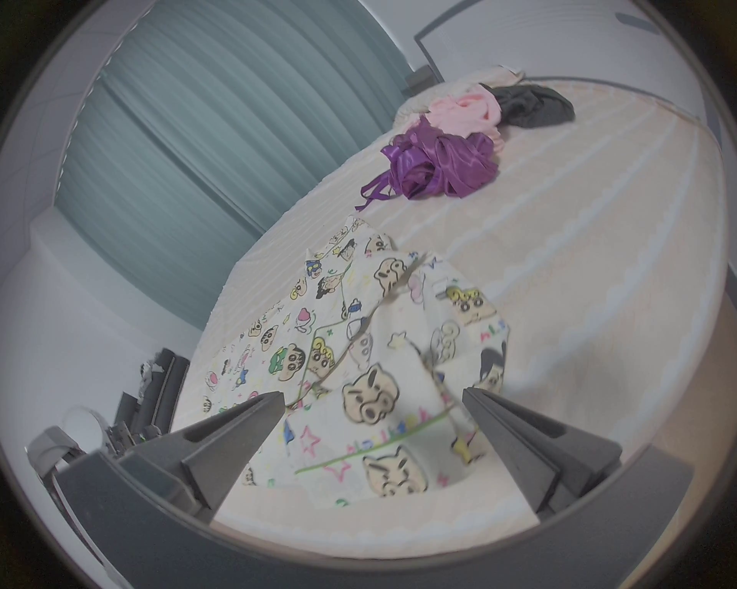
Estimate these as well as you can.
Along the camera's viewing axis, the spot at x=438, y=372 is 5 inches out.
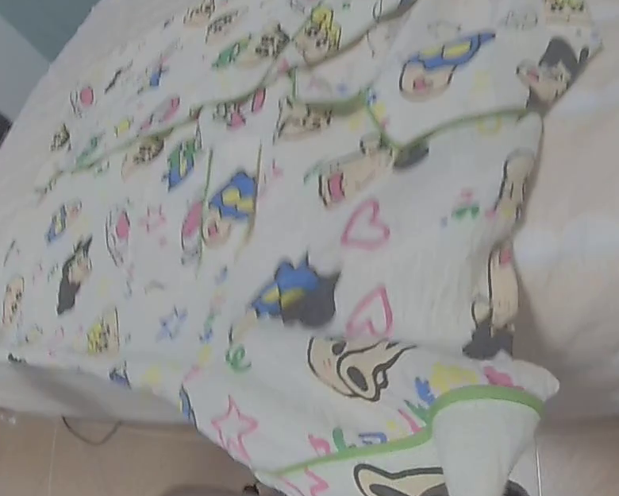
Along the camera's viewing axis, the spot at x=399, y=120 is 8 inches out.
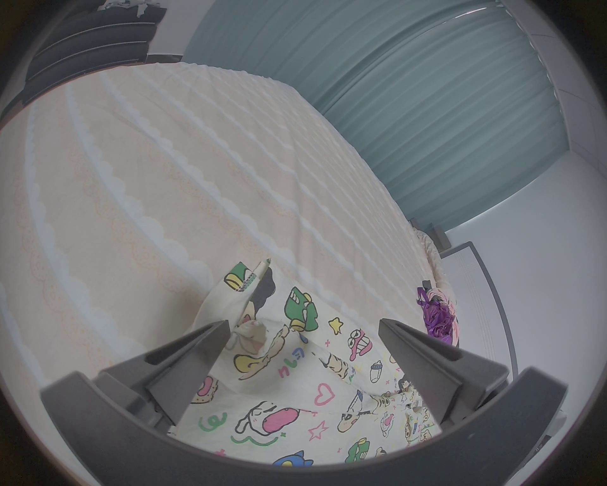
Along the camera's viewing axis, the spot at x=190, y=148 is 6 inches out.
